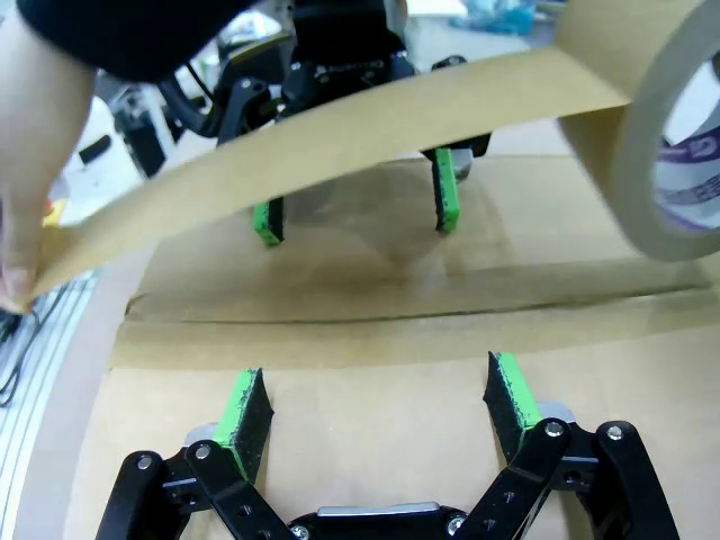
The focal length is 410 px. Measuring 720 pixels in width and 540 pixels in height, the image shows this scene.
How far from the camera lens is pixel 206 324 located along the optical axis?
181 mm

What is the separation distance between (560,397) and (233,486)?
11.3cm

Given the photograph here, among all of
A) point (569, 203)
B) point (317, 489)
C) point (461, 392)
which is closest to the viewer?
point (317, 489)

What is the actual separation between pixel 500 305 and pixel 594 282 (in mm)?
53

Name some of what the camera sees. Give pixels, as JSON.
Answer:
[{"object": "tape roll", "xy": [663, 145]}]

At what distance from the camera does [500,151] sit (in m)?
0.267

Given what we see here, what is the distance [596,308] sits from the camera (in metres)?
0.167

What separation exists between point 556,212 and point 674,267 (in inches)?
3.03

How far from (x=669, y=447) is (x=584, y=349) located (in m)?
0.057

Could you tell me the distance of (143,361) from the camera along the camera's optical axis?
0.170 metres

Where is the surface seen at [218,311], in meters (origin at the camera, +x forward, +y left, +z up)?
(0.186, 0.067, -0.016)

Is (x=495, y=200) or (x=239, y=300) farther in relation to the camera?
(x=495, y=200)

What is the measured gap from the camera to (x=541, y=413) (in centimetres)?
10.7

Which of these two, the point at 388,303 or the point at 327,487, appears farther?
the point at 388,303

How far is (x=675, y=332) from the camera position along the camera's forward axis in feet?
0.494

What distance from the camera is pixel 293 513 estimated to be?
11.7 cm

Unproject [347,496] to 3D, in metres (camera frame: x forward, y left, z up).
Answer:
(0.123, 0.005, -0.073)

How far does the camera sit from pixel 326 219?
8.68 inches
